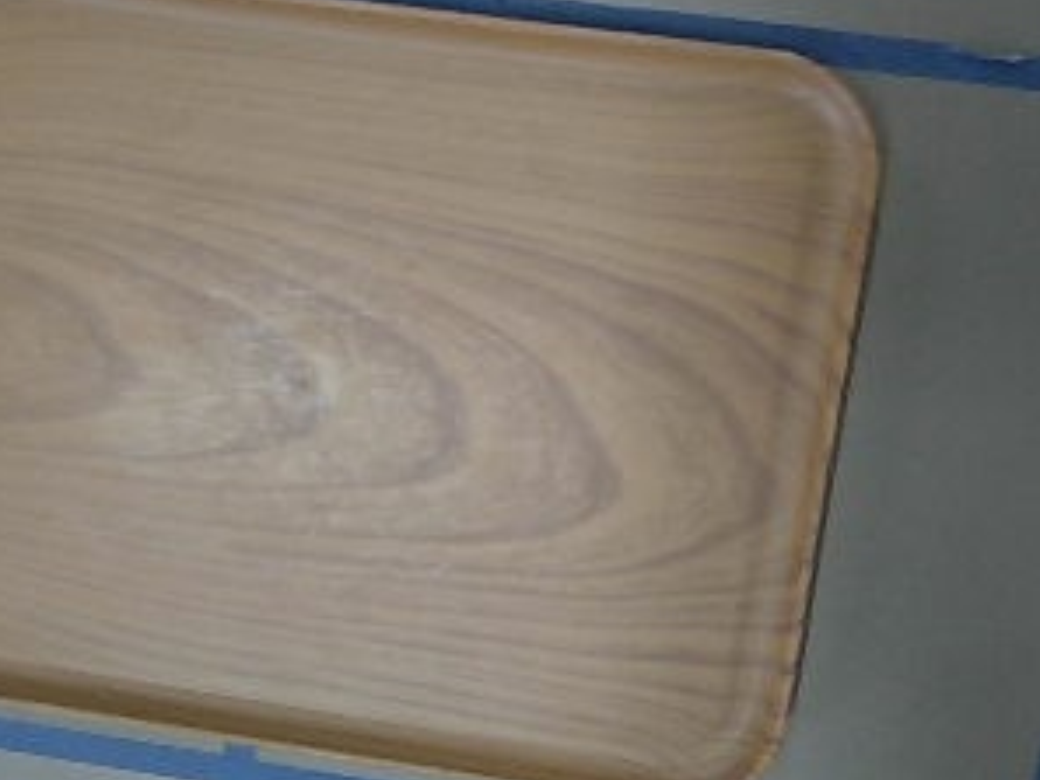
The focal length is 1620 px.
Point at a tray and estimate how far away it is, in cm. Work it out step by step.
Location: (309, 372)
Opposite edges: (270, 739), (360, 3)
Size in pixels = √((360 - 270)² + (739 - 3)²) = 741 px
True size ≈ 22.6 cm
Distance from the camera = focal length × true size / size in pixels = 1620 × 22.6 / 741 = 49.4 cm
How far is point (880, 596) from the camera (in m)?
0.476
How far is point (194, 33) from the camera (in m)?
0.471
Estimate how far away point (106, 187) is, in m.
0.481
